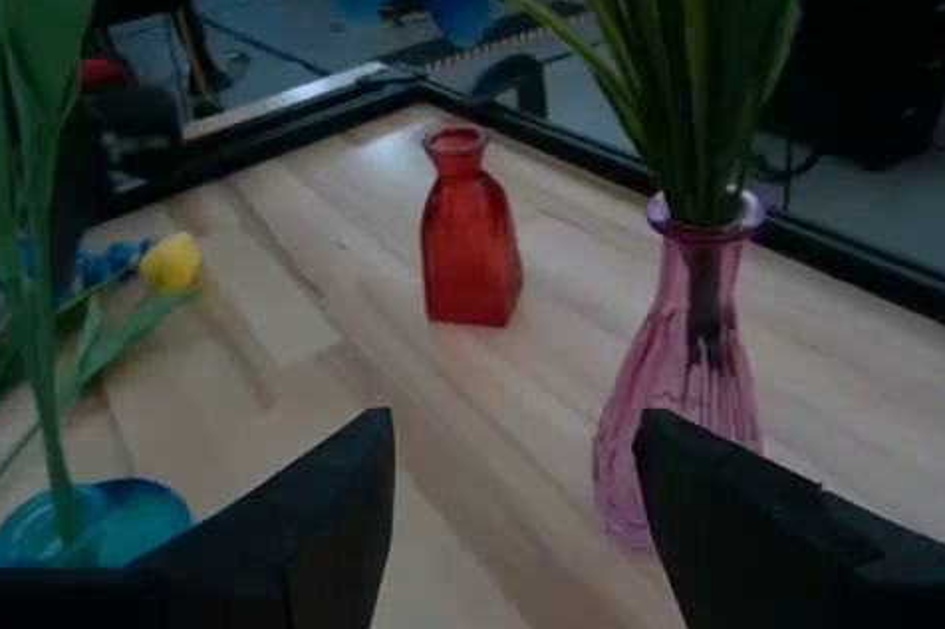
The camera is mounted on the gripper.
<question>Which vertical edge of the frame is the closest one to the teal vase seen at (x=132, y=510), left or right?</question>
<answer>Left</answer>
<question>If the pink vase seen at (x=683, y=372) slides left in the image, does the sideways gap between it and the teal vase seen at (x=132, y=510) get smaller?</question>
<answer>Yes</answer>
